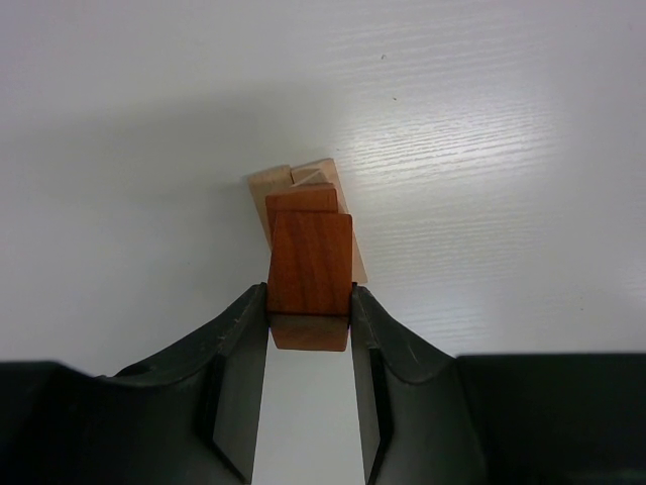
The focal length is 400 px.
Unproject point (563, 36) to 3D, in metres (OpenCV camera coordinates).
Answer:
(0.131, -0.113, 0.216)

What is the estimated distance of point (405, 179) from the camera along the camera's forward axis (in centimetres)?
23.3

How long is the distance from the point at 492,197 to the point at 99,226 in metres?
0.24

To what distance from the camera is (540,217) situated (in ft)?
0.78

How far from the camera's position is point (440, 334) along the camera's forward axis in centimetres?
25.7

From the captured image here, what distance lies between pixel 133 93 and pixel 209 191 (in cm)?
6.8

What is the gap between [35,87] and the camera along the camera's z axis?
21.9 cm

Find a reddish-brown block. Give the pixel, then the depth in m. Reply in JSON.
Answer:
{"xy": [310, 261], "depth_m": 0.142}

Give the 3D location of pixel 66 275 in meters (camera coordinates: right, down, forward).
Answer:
(-0.163, 0.020, 0.245)

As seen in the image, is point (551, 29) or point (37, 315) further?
point (37, 315)

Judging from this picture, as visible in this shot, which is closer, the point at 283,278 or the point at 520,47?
the point at 283,278

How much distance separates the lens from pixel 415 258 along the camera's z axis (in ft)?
0.80

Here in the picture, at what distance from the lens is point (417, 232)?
0.24 m

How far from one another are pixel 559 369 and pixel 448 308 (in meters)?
0.23

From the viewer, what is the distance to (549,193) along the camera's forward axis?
23.5 centimetres

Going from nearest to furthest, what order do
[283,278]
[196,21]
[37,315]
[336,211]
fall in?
[283,278]
[336,211]
[196,21]
[37,315]

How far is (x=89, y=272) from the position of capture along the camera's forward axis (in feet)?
0.80

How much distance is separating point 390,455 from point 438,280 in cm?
19.0
